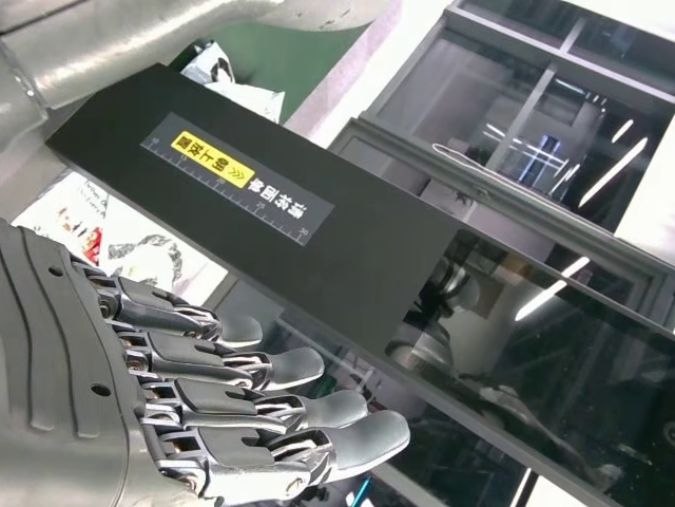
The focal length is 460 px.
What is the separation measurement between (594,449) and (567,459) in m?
0.023

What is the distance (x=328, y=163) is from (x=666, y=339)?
0.325 meters

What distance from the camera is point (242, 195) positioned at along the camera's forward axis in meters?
0.440

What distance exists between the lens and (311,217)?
0.429 m

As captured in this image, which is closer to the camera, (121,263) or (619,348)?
(619,348)

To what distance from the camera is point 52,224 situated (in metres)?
0.518

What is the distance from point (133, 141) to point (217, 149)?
0.313ft

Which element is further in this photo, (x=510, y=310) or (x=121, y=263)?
(x=121, y=263)

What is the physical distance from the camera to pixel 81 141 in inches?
18.48

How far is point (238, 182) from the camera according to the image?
1.464 ft

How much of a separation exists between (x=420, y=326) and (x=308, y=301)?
97mm

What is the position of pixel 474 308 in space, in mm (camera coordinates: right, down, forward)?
(114, 47, 393)

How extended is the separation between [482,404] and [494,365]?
32mm

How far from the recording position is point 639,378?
379mm

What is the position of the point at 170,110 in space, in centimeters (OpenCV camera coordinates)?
(-18.2, -15.6, 48.1)

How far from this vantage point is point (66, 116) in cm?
47.7

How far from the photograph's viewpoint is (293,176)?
446mm

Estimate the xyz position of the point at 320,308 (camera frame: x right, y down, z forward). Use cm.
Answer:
(-1.6, 4.8, 39.5)

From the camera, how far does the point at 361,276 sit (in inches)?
15.95

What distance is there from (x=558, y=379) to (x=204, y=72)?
22.88 inches
